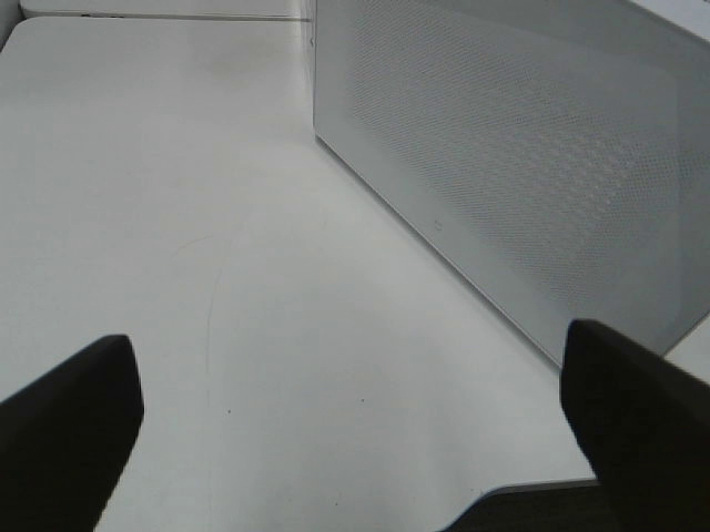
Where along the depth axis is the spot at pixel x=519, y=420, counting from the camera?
362 mm or so.
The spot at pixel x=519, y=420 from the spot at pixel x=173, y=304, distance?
I get 261 mm.
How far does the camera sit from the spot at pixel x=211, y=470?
335 mm from the camera.
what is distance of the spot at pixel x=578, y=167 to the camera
Maybe 302 mm.
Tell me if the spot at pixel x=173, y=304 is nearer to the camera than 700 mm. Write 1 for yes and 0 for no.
1
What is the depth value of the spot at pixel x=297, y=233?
Roughly 468 mm from the viewpoint.
